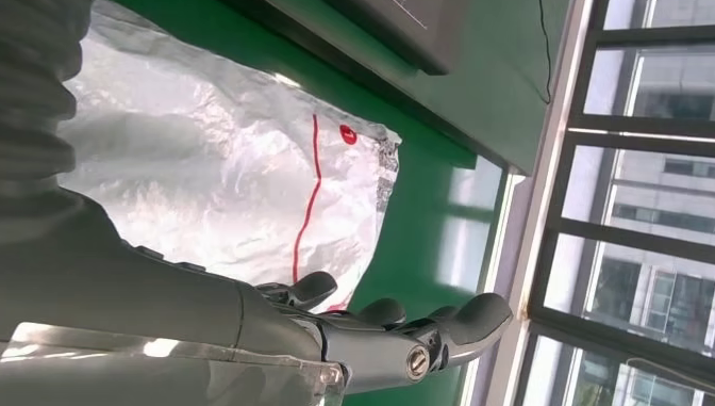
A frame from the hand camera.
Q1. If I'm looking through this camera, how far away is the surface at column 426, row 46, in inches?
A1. 16.1

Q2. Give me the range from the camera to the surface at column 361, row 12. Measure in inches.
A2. 14.1

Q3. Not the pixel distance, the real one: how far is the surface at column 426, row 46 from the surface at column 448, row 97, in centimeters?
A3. 11.0

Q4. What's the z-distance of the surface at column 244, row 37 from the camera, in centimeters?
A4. 36.7

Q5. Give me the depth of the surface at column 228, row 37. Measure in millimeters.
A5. 357

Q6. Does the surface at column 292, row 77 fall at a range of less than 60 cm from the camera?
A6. Yes

